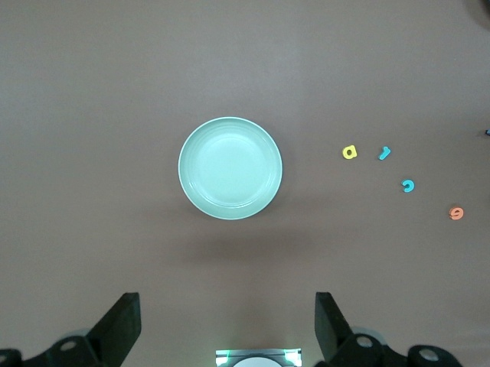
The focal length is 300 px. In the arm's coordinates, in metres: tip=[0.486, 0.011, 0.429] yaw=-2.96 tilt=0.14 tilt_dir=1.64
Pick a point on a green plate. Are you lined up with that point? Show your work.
Green plate: at (230, 169)
Going straight down, the gripper lands at: (245, 168)
Error right in the picture ≈ -0.028 m
Error up in the picture ≈ 0.000 m
Picture right, in the arm's axes = (cos(yaw), sin(yaw)) = (cos(-2.96), sin(-2.96)) = (-0.984, -0.181)
Picture up, in the arm's axes = (-sin(yaw), cos(yaw)) = (0.181, -0.984)
Move = error right × picture right + error up × picture up = -0.028 × (-0.984, -0.181) + 0.000 × (0.181, -0.984) = (0.028, 0.005) m
Target = tip + move = (0.486, 0.011) + (0.028, 0.005) = (0.514, 0.016) m
Length of the move = √(0.028² + 0.005²) = 0.028 m
Lined up (within 0.02 m)? 0.028 ≥ 0.02, so no
